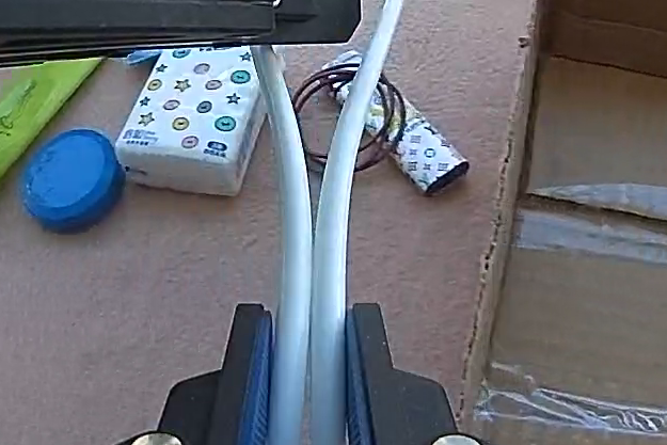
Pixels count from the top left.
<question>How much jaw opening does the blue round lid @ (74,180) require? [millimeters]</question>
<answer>I'd put it at 48mm.</answer>
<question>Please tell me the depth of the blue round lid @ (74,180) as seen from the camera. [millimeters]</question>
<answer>Somewhere near 280mm.</answer>
